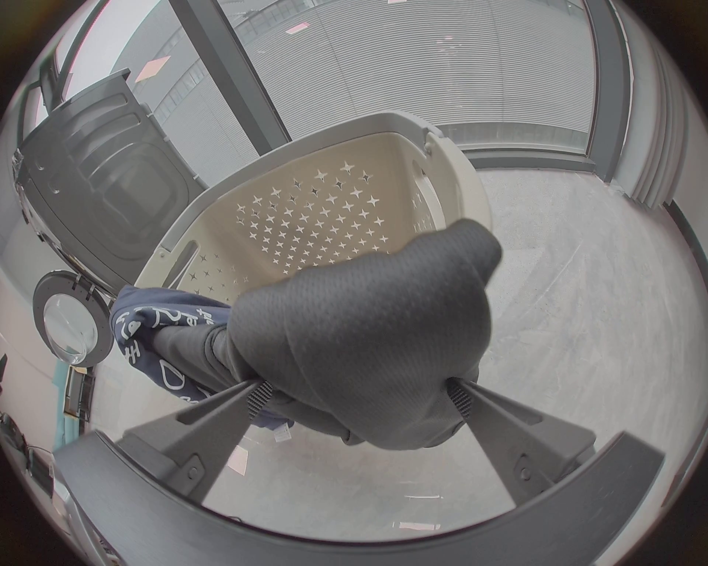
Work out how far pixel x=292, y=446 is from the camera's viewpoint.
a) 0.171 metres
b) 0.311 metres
b) 0.311 metres
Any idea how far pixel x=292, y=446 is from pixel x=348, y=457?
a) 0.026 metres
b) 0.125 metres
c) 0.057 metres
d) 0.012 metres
b) 0.125 metres
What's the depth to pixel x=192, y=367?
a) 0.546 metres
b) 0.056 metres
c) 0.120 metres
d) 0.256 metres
c) 0.120 metres
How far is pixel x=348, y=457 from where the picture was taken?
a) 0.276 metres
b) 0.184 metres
a) 0.276 metres
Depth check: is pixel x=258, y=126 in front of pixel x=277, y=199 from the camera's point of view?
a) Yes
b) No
b) No
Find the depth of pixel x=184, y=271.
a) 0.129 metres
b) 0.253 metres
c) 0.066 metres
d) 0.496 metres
b) 0.253 metres
